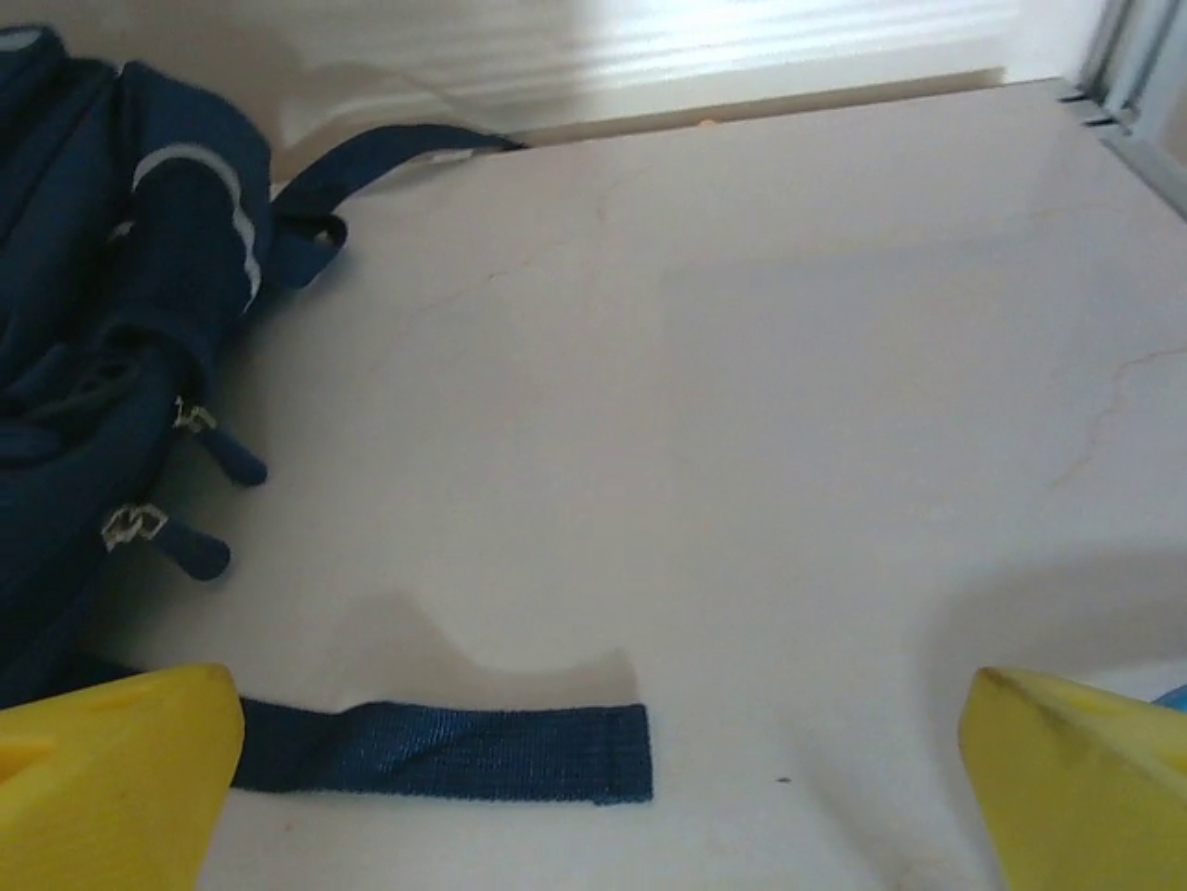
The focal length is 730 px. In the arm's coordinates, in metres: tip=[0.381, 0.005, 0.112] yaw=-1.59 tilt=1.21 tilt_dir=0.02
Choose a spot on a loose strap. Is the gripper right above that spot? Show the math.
Loose strap: pixel (455, 748)
Going straight down, the gripper lands at: (647, 881)
Error right in the picture ~ -0.048 m
Error up in the picture ~ 0.029 m
Picture right, in the arm's axes = (cos(yaw), sin(yaw)) = (cos(-1.59), sin(-1.59)) = (-0.019, -1.000)
Picture up, in the arm's axes = (-sin(yaw), cos(yaw)) = (1.000, -0.019)
Move = error right * picture right + error up * picture up = -0.048 * (-0.019, -1.000) + 0.029 * (1.000, -0.019) = (0.030, 0.047) m
Goal = tip + move = (0.381, 0.005) + (0.030, 0.047) = (0.411, 0.052) m
Length of the move = sqrt(0.030**2 + 0.047**2) = 0.056 m
Lined up (within 0.02 m)? 0.056 >= 0.02, so no
